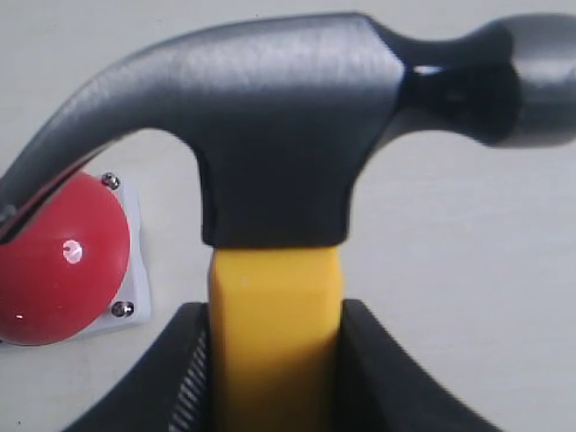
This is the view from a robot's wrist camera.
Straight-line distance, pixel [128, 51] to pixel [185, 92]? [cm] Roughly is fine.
Approx. 31 centimetres.
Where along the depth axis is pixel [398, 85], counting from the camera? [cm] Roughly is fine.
Approx. 9 centimetres.
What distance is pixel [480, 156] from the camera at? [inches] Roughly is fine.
Approx. 13 inches.
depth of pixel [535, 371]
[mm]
Approx. 295 millimetres.
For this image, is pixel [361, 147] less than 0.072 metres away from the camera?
No.
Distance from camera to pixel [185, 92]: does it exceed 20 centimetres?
No.
